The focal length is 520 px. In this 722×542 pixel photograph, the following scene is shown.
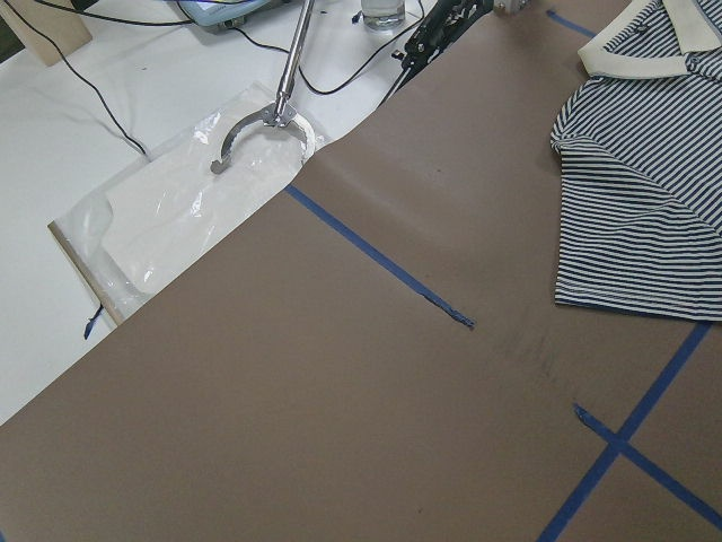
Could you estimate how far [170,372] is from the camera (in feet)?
1.591

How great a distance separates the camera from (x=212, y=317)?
507 mm

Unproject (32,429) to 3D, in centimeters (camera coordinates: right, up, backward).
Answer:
(-29.8, -14.1, -47.3)

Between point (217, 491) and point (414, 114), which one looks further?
point (414, 114)

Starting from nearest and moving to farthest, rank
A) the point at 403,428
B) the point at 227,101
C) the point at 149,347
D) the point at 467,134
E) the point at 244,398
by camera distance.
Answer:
1. the point at 403,428
2. the point at 244,398
3. the point at 149,347
4. the point at 467,134
5. the point at 227,101

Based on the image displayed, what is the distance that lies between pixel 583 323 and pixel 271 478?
29.8cm

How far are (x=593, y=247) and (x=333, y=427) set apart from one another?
292mm

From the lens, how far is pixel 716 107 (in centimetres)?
56.1

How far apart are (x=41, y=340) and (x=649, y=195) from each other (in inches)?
27.60

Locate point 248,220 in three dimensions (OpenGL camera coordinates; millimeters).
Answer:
(-120, 57, -559)

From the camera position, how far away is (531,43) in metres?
0.641

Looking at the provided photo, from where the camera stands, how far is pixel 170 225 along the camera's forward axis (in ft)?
2.281

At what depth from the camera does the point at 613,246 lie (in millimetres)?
494

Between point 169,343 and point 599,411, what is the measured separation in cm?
38.5

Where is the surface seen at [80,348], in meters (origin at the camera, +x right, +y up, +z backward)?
(-0.335, -0.089, -0.625)

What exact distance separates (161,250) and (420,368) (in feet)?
1.295

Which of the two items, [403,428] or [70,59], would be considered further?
[70,59]

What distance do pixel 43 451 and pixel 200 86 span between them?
1.912 ft

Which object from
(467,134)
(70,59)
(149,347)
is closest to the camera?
(149,347)

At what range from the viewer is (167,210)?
0.708m

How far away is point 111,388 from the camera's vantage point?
19.05 inches

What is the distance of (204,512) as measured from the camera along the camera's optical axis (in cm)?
42.2

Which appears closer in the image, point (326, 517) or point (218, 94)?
point (326, 517)
